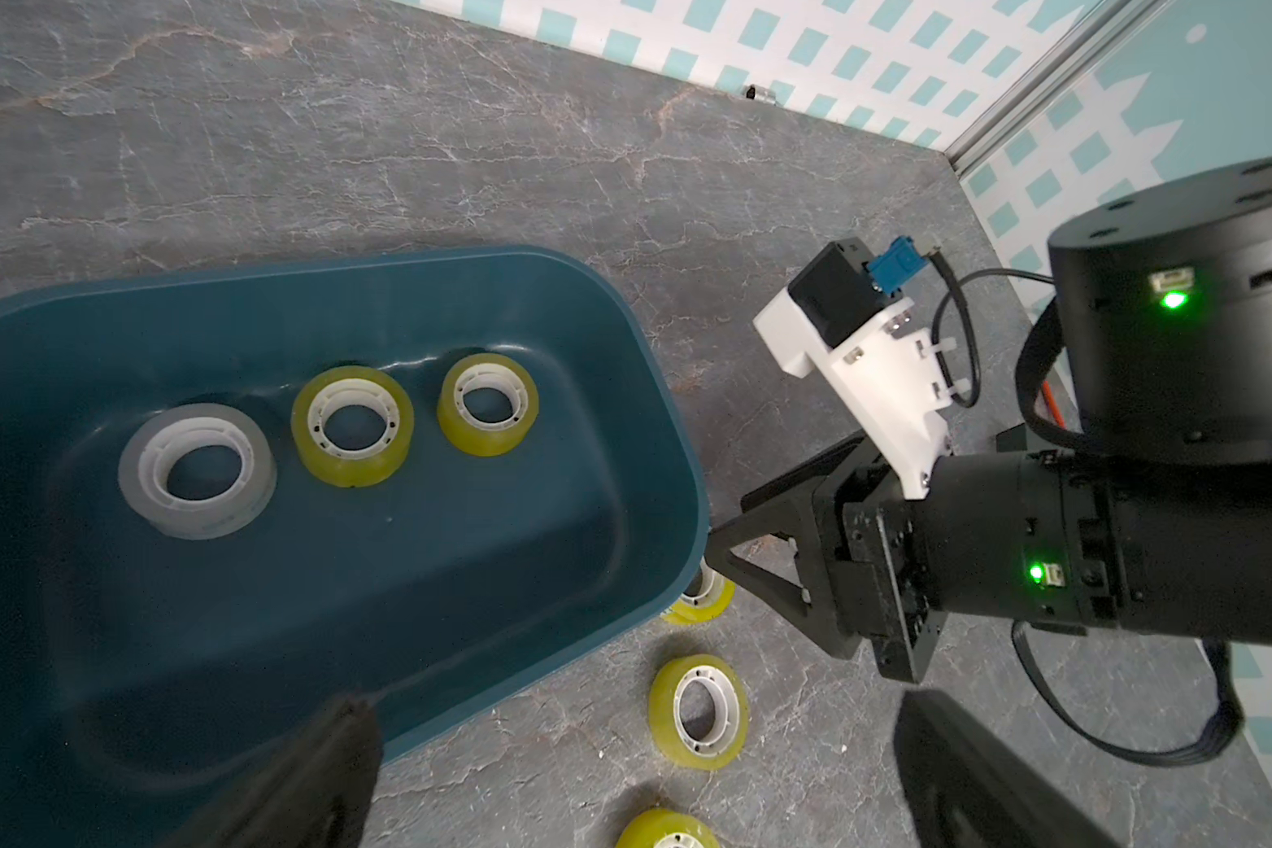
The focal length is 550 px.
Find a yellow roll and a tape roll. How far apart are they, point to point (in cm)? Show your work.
Yellow roll: pixel (347, 386), depth: about 24.4 cm
Tape roll: pixel (201, 424), depth: about 21.5 cm
Offset in the image plane: about 4.5 cm
Depth offset = 24.4 - 21.5 = 2.9 cm
Straight-line distance = sqrt(offset in the image plane^2 + depth offset^2) = sqrt(4.5^2 + 2.9^2) = 5.4 cm
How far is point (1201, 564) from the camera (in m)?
0.151
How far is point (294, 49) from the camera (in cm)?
32.2
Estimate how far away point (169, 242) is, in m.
0.253
